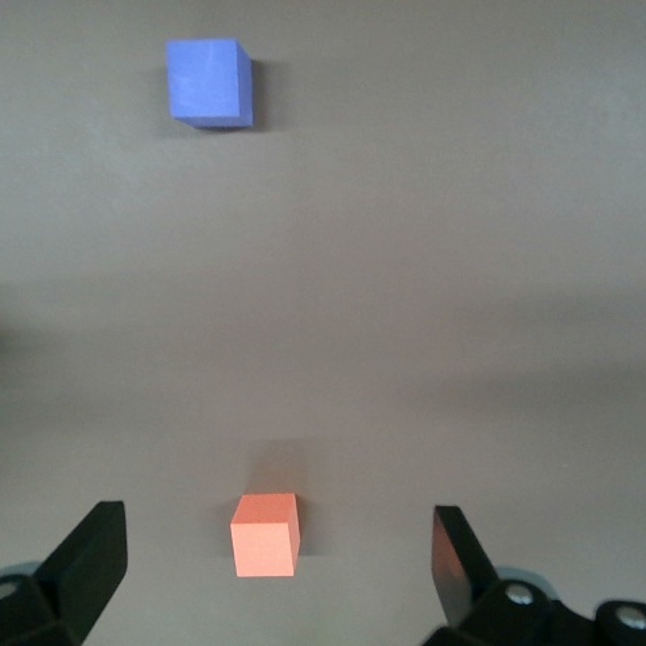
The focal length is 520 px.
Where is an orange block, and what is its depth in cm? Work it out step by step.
Position in the image: (267, 536)
Opposite edges: (265, 493), (265, 576)
Size in pixels = 576 − 493 = 83 px
Physical size ≈ 8.3 cm
Depth = focal length × physical size ÷ size in pixels = 520 × 8.3 ÷ 83 = 52.0 cm
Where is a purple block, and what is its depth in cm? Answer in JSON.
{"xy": [210, 84], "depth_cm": 42.8}
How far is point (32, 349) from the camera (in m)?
0.555
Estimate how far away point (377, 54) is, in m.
0.469
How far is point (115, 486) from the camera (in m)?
0.586
